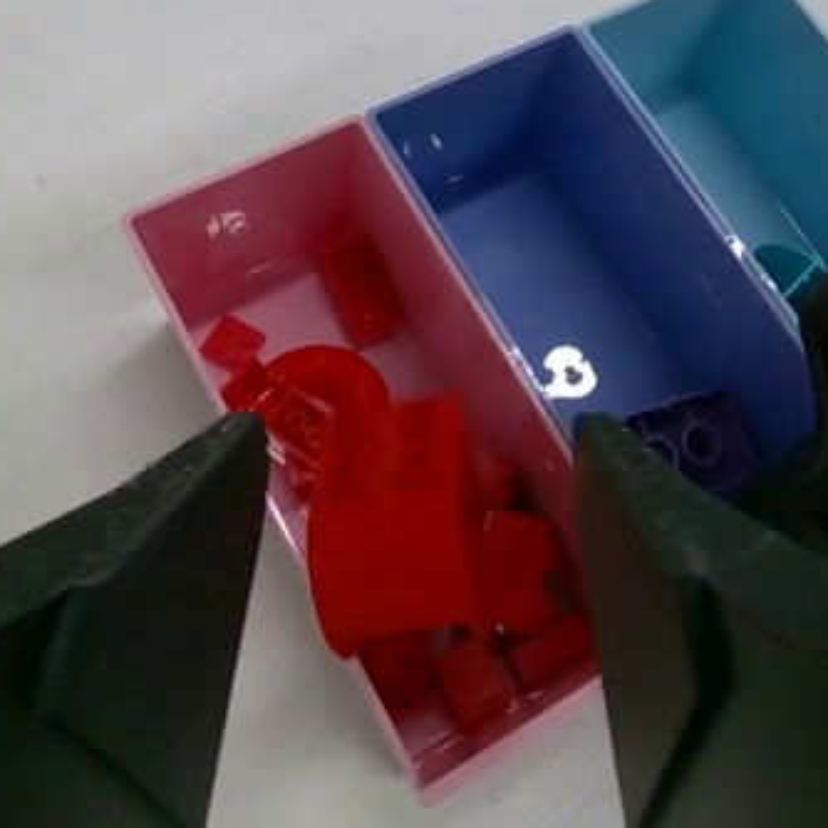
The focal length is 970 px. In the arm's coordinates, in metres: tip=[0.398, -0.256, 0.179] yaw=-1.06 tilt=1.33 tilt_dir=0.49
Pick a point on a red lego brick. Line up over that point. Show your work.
Red lego brick: at (353, 268)
Going straight down, the gripper lands at: (393, 548)
Offset right in the image ≈ -0.014 m
Offset up in the image ≈ 0.103 m
Image right, in the arm's axes = (cos(yaw), sin(yaw)) = (cos(-1.06), sin(-1.06)) = (0.489, -0.872)
Image up, in the arm's axes = (-sin(yaw), cos(yaw)) = (0.872, 0.489)
Move = offset right × image right + offset up × image up = -0.014 × (0.489, -0.872) + 0.103 × (0.872, 0.489) = (0.083, 0.063) m
Goal = tip + move = (0.398, -0.256) + (0.083, 0.063) = (0.481, -0.193) m
Length of the move = √(0.083² + 0.063²) = 0.104 m
Lined up to begin with (within 0.02 m)? 0.104 ≥ 0.02, so no
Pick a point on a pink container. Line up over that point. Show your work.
Pink container: at (231, 244)
Going straight down, the gripper lands at: (393, 548)
Offset right in the image ≈ -0.050 m
Offset up in the image ≈ 0.099 m
Image right, in the arm's axes = (cos(yaw), sin(yaw)) = (cos(-1.06), sin(-1.06)) = (0.489, -0.872)
Image up, in the arm's axes = (-sin(yaw), cos(yaw)) = (0.872, 0.489)
Move = offset right × image right + offset up × image up = -0.050 × (0.489, -0.872) + 0.099 × (0.872, 0.489) = (0.062, 0.092) m
Goal = tip + move = (0.398, -0.256) + (0.062, 0.092) = (0.460, -0.164) m
Length of the move = √(0.062² + 0.092²) = 0.111 m
Lined up to begin with (within 0.02 m)? 0.111 ≥ 0.02, so no
